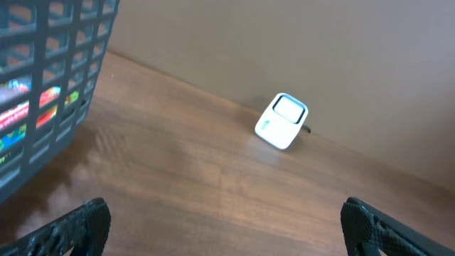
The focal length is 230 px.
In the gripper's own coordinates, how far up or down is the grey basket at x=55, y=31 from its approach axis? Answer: up: 63 mm
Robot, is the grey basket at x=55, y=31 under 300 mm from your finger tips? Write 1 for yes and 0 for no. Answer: 1
